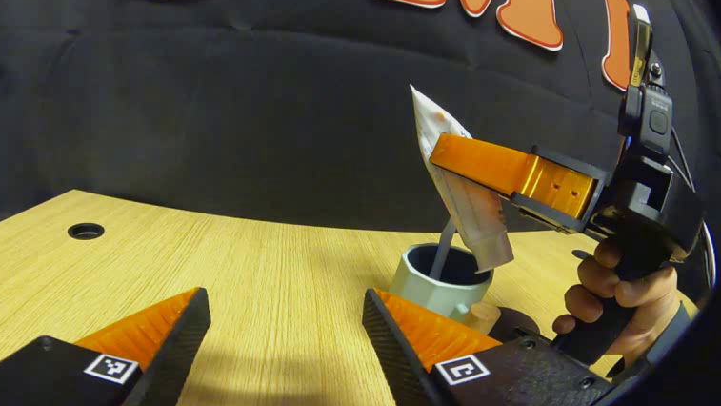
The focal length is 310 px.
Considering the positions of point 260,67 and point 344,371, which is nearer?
point 344,371

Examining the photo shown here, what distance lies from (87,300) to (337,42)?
0.674 ft

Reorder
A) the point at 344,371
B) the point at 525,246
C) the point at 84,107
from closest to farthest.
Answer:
the point at 344,371 → the point at 84,107 → the point at 525,246

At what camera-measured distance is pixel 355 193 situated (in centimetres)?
21.3

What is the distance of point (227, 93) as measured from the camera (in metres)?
0.162

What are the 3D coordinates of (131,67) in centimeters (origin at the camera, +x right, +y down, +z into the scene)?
(-14.5, -9.8, 13.7)

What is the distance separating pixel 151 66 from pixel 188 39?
0.032 meters

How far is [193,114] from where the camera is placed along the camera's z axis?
0.538 ft

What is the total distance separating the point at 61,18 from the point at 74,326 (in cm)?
23.9

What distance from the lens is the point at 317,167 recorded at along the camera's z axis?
0.649ft

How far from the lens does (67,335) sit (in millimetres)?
63

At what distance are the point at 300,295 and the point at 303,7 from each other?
183 mm

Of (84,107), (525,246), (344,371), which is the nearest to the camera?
(344,371)

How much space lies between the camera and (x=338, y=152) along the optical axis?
19.5 cm

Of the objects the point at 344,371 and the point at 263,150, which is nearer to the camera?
the point at 344,371

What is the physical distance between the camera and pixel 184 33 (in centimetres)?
13.6

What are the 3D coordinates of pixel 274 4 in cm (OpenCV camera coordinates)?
(-4.4, -13.3, 13.9)

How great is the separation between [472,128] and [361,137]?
8.4 cm

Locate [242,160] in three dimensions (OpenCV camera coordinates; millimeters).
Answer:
(-77, -31, 186)

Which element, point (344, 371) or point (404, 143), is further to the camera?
point (404, 143)

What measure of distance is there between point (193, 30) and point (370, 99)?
12.4 cm

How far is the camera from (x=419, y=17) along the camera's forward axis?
0.159 meters

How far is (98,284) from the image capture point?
9.7cm
